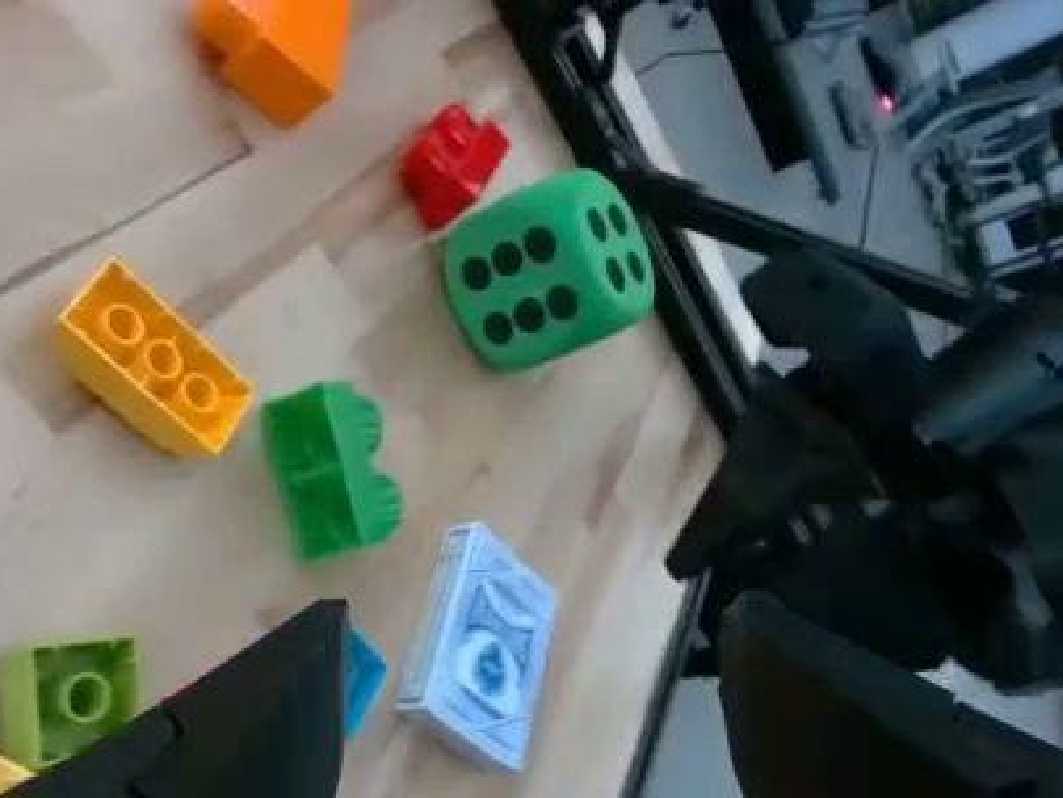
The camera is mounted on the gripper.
Of the green block @ [329, 471] and the green die, the smaller one in real life is the green block.
The lime block @ [74, 696], as compared with the small red block @ [450, 161], is found further to the left in the image.
Which way the green die moves to reach the lime block @ [74, 696], left or right in the image: left.
To reach the yellow block @ [150, 360], the green die would have to move horizontally in the image, toward the left.
To bring the green block @ [329, 471] to the horizontal middle of the image, push it to the right.
Distance to the camera of the lime block @ [74, 696], compared with the small red block @ [450, 161]: closer.
toward the green die, the camera-relative depth direction for the lime block @ [74, 696]: farther
